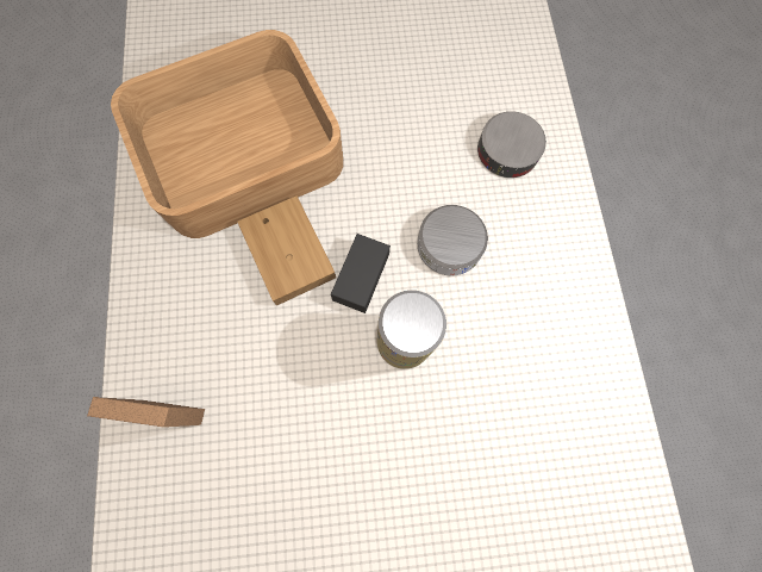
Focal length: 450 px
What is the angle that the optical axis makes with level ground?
Roughly 74 degrees.
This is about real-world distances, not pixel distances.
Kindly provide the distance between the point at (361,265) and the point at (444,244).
Roughly 104 mm.
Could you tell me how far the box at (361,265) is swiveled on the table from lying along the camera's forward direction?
Roughly 17 degrees.
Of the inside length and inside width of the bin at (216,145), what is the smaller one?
Roughly 187 mm.
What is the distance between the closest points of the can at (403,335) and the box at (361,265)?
Roughly 26 mm.
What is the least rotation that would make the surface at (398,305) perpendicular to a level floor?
Roughly 89 degrees.
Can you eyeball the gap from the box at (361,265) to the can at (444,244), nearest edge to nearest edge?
Roughly 36 mm.
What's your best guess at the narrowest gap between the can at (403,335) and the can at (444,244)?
Roughly 64 mm.
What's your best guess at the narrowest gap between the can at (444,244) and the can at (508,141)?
Roughly 78 mm.
